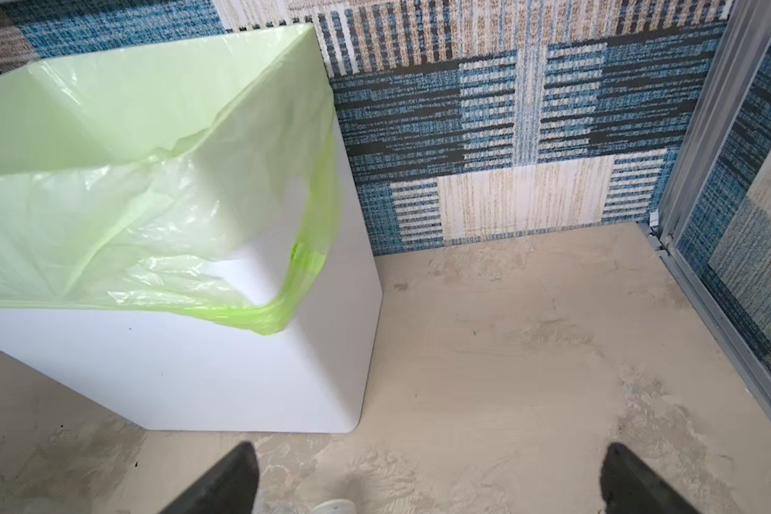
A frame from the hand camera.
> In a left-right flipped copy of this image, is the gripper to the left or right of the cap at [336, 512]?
left
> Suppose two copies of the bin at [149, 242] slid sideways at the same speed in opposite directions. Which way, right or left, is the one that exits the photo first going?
left
